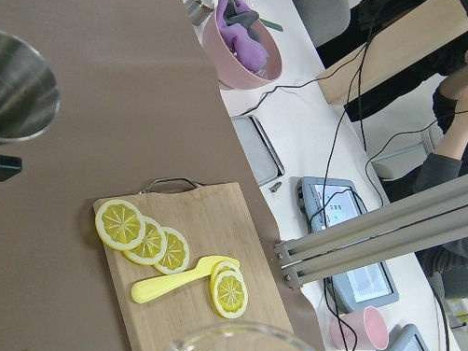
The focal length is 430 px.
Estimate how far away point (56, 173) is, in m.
0.476
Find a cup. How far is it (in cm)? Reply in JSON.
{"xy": [368, 323], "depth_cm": 78.0}
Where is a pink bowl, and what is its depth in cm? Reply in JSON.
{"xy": [233, 75], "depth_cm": 86.0}
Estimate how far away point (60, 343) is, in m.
0.404
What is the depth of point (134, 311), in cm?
44.7
